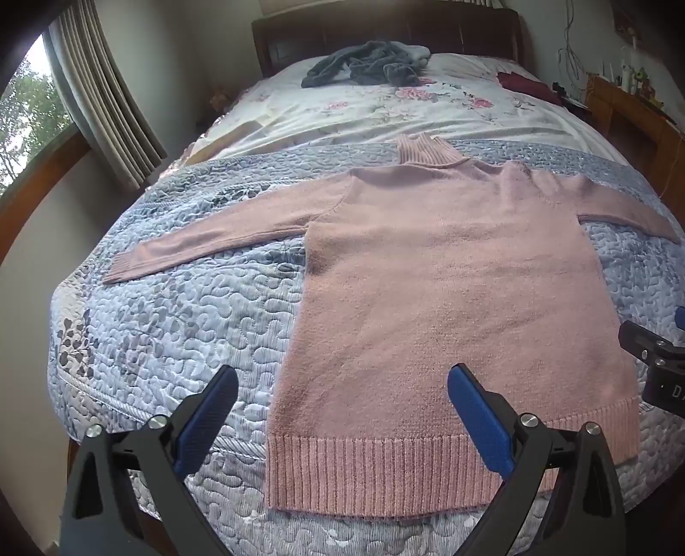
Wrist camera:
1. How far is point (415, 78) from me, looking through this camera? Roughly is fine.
Maybe 79 centimetres.
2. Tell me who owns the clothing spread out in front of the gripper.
I can't tell from the photo who owns the clothing.
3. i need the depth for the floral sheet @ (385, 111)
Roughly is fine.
It's roughly 69 centimetres from the lens.
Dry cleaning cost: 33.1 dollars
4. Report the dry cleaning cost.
The dry cleaning cost is 33.1 dollars.
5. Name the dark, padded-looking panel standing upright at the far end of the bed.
A headboard
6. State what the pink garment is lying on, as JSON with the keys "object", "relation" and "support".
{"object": "pink garment", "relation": "on", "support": "quilted bedspread"}
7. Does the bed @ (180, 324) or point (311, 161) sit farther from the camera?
Point (311, 161) lies farther out.
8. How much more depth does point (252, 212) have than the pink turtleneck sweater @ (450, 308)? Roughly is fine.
Roughly 17 centimetres farther from the camera.
